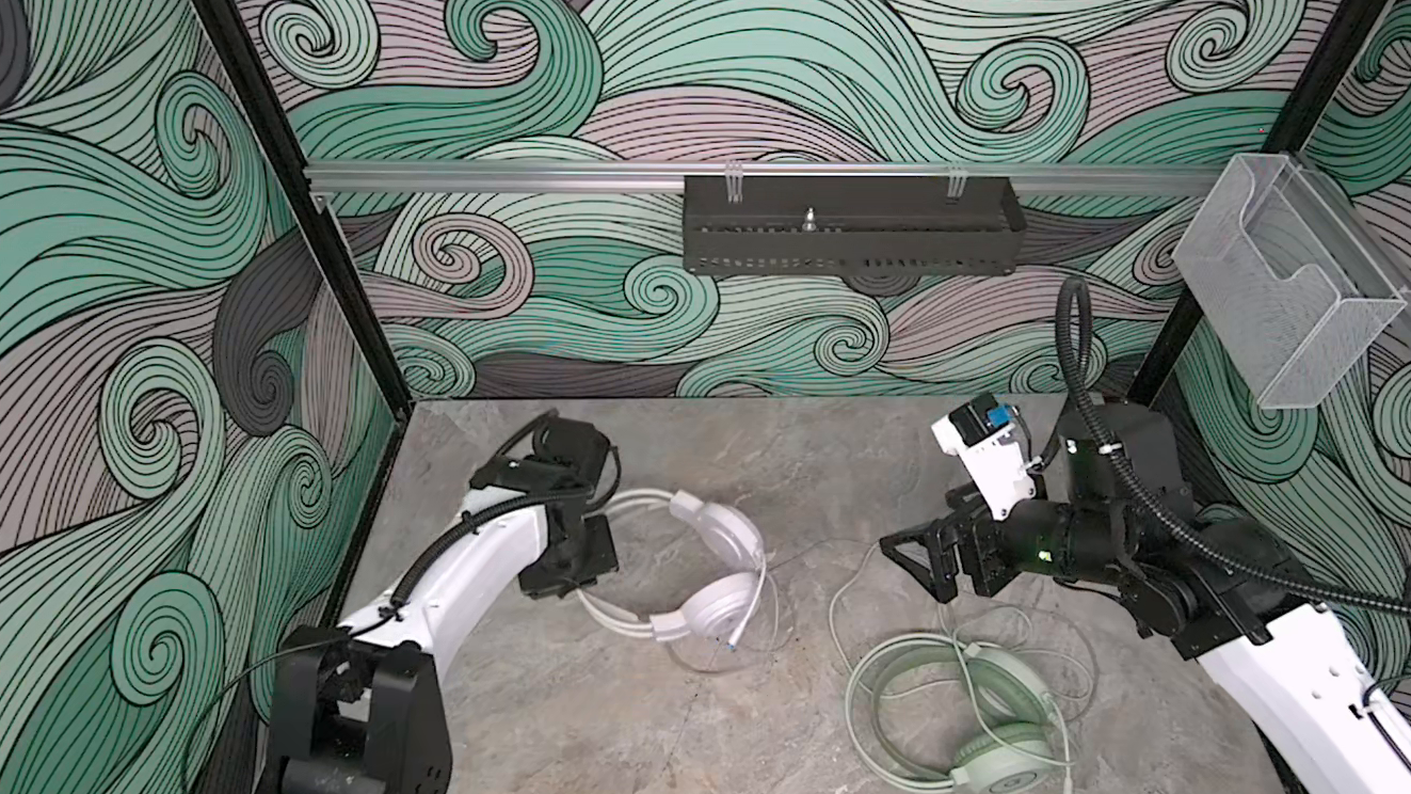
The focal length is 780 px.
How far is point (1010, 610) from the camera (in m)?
1.00
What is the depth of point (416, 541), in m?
1.08
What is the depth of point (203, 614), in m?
0.83
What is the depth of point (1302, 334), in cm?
78.9
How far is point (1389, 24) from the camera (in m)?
0.82
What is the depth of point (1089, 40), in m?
0.88
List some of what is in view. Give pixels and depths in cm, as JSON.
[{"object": "green over-ear headphones", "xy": [1008, 756], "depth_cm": 77.8}, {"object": "black perforated metal tray", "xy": [802, 225], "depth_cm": 93.0}]
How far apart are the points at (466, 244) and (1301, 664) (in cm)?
103.7
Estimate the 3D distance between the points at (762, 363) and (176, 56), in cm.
79.7
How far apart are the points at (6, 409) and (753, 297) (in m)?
0.82
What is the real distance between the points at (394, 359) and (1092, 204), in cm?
104.7
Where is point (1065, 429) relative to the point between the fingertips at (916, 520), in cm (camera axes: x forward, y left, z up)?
-17.1, -6.1, 7.3
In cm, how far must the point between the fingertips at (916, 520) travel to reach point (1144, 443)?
23.5
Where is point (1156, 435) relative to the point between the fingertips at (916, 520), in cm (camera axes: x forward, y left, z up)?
-20.3, -10.4, 6.8
